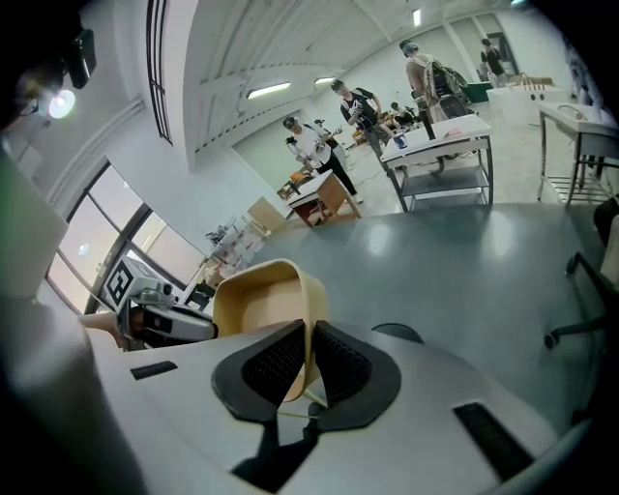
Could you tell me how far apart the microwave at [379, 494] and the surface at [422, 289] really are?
no microwave in this image

